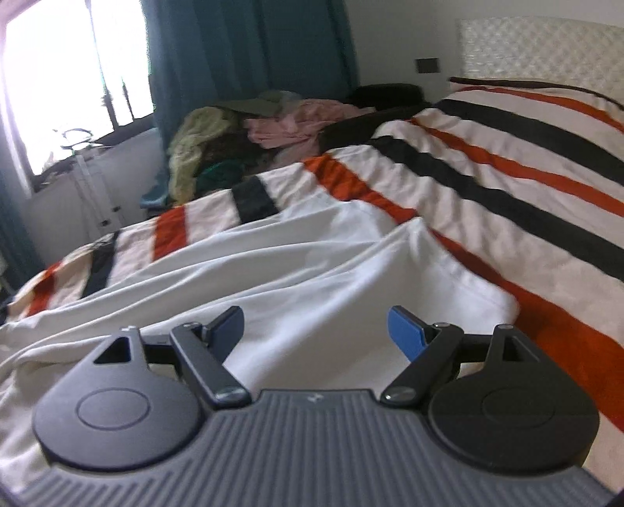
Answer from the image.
(1) In the actual world, the spot at [522, 71] is how far from the spot at [210, 164]? Use centimetres.
Solution: About 143.1 cm, straight-line.
(2) Can you tell how far the blue curtain at [249, 51] is from the camera? Use centimetres. It may not be in the frame, in which case answer n/a.
Solution: I'd say 147.7 cm.
(3) What is the depth value of the white garment at [312, 280]? Use centimetres. It may not be in the frame, in which case answer n/a.
Solution: Roughly 37.2 cm from the viewpoint.
(4) Where in the image do you see the striped bedcover, and how far from the camera (in centimetres)? It may not be in the frame, in which case answer n/a.
Solution: [507, 168], 57.4 cm
(5) Where along the depth axis is the spot at [558, 252], counting from the camera? Use centimetres.
Solution: Somewhere near 31.6 cm.
